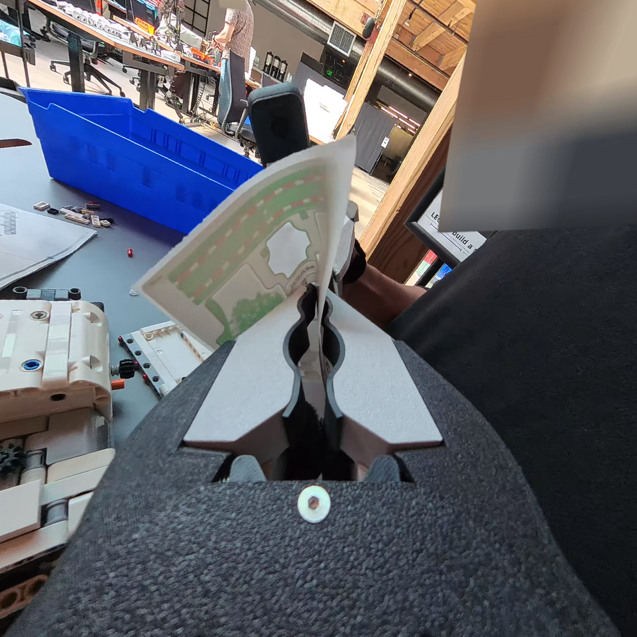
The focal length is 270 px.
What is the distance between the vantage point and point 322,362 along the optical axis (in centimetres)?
13.6

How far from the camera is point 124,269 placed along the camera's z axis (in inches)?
12.46

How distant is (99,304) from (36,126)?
305 millimetres

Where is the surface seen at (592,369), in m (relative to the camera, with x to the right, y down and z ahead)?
(0.163, 0.030, 0.159)

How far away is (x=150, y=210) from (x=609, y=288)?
51.6cm

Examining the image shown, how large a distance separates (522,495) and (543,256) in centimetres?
22.2

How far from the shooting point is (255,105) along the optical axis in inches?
7.97

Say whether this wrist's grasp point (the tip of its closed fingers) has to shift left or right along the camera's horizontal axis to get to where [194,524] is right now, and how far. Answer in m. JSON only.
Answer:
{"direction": "left", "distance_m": 0.022}

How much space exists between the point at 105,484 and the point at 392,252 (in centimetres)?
85.4

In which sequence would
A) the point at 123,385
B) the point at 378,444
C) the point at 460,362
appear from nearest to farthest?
the point at 378,444
the point at 123,385
the point at 460,362

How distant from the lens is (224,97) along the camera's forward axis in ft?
9.073

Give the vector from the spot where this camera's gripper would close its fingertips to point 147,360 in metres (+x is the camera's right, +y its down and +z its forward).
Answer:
(-0.153, 0.052, 0.088)

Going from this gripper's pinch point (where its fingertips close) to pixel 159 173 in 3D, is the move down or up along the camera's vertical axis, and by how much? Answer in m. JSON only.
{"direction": "up", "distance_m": 0.184}

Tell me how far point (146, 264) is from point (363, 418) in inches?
14.45

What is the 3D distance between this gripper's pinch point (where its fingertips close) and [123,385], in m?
0.170

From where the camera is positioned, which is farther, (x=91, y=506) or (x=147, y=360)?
(x=147, y=360)

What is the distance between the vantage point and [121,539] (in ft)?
0.154

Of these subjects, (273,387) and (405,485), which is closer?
(405,485)

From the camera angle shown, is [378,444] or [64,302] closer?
[378,444]

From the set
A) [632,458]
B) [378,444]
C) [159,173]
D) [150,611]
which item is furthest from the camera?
[159,173]

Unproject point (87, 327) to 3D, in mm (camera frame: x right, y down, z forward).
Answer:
(-124, 5, 144)

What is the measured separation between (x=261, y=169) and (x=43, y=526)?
1.878 feet

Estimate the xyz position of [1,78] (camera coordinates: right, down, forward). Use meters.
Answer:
(-2.246, -1.700, 1.893)

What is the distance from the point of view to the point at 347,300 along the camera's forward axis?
347 mm

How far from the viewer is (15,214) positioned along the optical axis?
30.6 centimetres

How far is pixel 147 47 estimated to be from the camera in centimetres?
260.8

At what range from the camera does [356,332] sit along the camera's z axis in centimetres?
10.1
